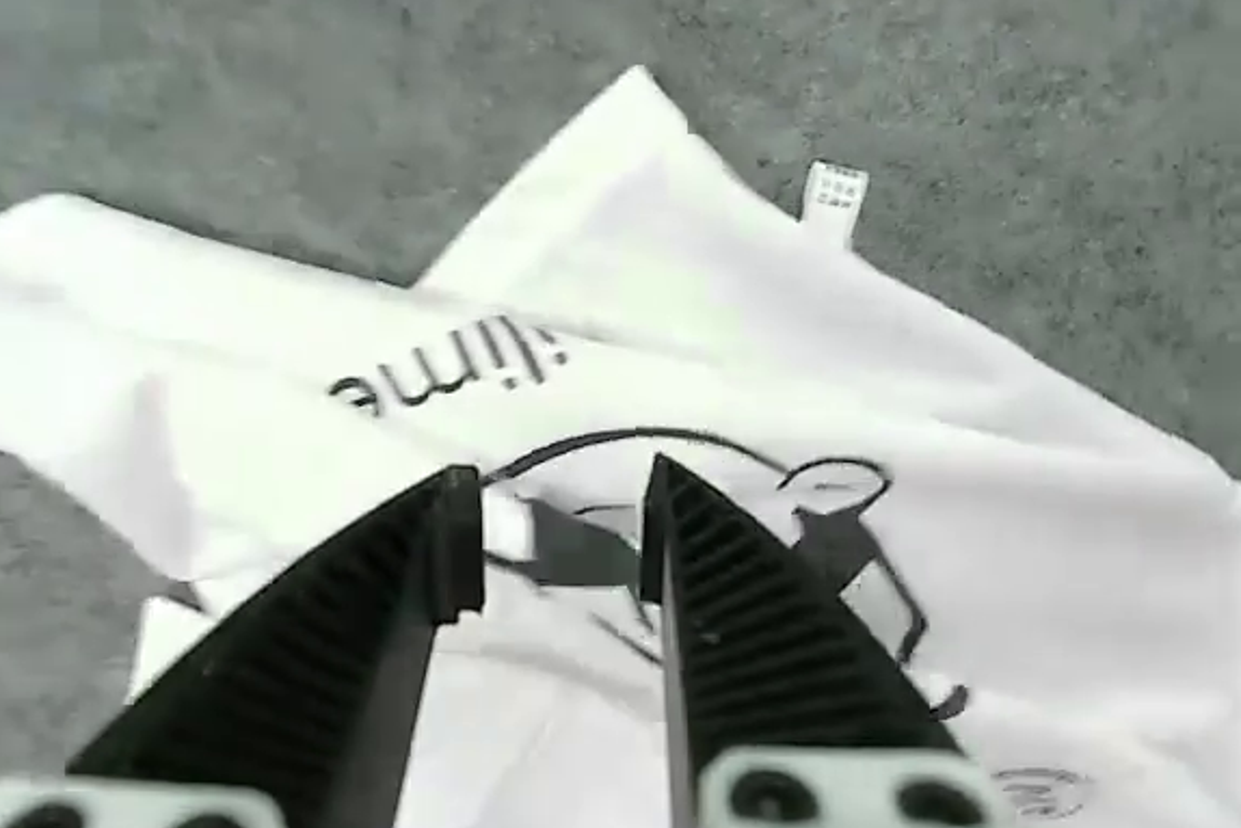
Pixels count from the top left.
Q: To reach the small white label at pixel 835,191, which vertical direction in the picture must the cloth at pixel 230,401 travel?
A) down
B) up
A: B
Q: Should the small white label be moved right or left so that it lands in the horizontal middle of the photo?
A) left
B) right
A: A
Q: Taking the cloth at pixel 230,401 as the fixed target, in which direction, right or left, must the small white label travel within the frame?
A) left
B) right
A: A
